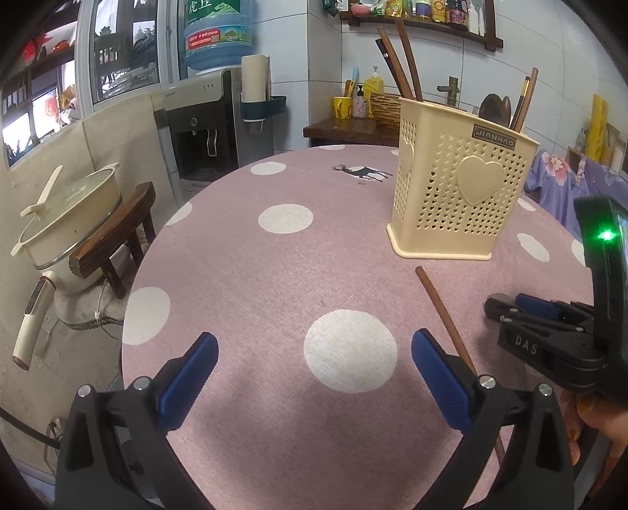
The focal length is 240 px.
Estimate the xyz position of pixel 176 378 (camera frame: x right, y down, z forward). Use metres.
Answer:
(-0.049, 0.041, 0.068)

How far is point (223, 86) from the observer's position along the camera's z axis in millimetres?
544

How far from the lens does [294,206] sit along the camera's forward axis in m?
0.325

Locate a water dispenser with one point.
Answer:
(199, 117)

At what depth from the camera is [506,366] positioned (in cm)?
14.1

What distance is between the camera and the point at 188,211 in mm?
327

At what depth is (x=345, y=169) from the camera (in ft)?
1.414

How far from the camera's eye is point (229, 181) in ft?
1.315

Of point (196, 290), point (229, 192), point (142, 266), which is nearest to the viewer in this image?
point (196, 290)

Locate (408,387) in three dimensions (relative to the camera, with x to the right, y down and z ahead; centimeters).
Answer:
(6.5, 8.6, 14.3)

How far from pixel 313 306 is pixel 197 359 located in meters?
0.124

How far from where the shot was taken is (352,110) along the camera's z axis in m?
0.936

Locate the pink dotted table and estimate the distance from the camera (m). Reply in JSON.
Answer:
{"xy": [243, 274], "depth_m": 0.227}

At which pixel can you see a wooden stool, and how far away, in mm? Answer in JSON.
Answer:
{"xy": [113, 239], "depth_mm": 284}

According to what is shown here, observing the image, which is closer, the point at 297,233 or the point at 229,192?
the point at 297,233

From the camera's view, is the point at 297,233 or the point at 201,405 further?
the point at 297,233

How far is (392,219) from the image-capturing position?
0.269 metres

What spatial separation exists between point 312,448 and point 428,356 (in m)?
0.092

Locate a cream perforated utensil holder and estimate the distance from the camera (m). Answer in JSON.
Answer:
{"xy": [459, 192], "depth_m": 0.186}

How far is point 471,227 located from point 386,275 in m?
0.108

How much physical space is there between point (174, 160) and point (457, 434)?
1.118 m

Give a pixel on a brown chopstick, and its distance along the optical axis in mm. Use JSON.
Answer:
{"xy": [443, 314], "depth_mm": 184}

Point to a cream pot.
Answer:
(74,212)
